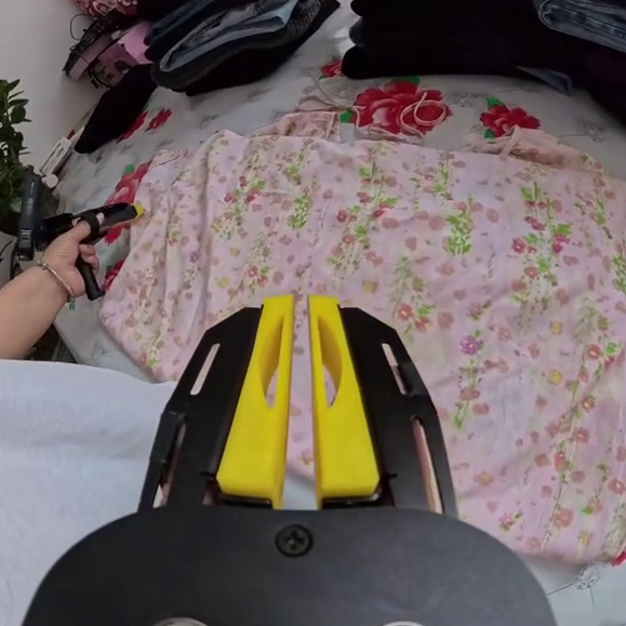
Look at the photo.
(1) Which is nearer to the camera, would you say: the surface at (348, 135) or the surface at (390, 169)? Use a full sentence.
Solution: The surface at (348, 135) and the surface at (390, 169) differ in depth, and the closer of them is the surface at (390, 169).
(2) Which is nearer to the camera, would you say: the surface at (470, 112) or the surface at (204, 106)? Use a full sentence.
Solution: The surface at (470, 112) and the surface at (204, 106) differ in depth, and the closer of them is the surface at (470, 112).
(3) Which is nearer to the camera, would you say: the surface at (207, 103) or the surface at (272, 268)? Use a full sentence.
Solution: The surface at (207, 103) and the surface at (272, 268) differ in depth, and the closer of them is the surface at (272, 268).
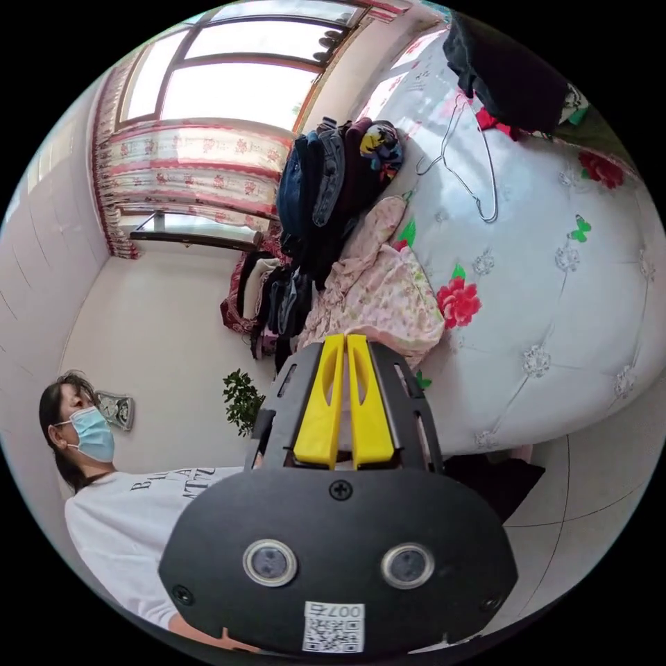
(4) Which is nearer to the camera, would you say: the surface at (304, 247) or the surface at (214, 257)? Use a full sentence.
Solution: The surface at (304, 247) and the surface at (214, 257) differ in depth, and the closer of them is the surface at (304, 247).
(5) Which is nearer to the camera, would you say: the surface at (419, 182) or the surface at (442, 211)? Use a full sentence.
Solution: The surface at (419, 182) and the surface at (442, 211) differ in depth, and the closer of them is the surface at (442, 211).
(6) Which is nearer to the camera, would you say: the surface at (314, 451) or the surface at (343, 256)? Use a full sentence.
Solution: The surface at (314, 451) and the surface at (343, 256) differ in depth, and the closer of them is the surface at (314, 451).
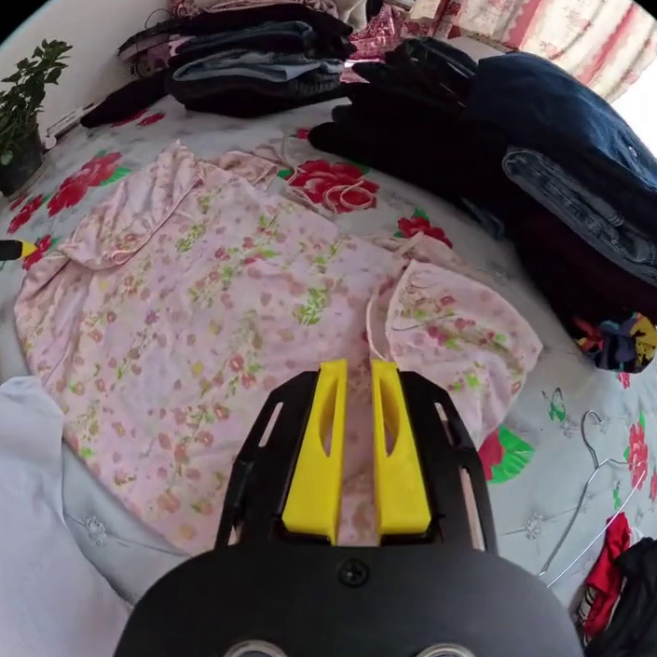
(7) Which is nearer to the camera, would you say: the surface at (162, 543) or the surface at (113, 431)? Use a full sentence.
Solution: The surface at (162, 543) and the surface at (113, 431) differ in depth, and the closer of them is the surface at (162, 543).
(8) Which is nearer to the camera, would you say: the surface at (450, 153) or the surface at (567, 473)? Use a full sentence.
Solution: The surface at (450, 153) and the surface at (567, 473) differ in depth, and the closer of them is the surface at (567, 473).
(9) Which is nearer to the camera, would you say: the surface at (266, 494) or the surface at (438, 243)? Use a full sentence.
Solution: The surface at (266, 494) and the surface at (438, 243) differ in depth, and the closer of them is the surface at (266, 494).
